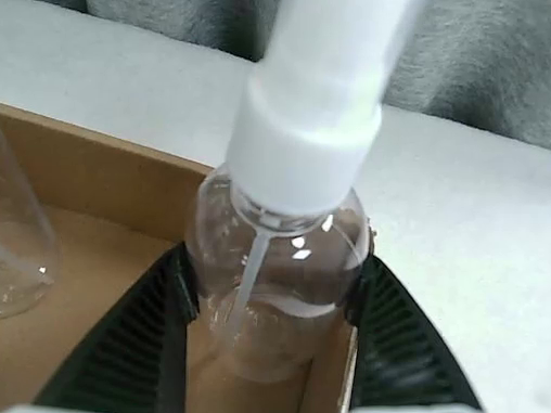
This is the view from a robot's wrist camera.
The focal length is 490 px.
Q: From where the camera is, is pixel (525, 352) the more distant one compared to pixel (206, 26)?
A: No.
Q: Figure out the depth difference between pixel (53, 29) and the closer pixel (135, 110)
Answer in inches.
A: 1.5 in.
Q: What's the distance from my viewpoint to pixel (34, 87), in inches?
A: 10.4 in.
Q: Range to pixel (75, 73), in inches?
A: 10.7 in.
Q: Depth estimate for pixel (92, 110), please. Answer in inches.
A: 10.0 in.
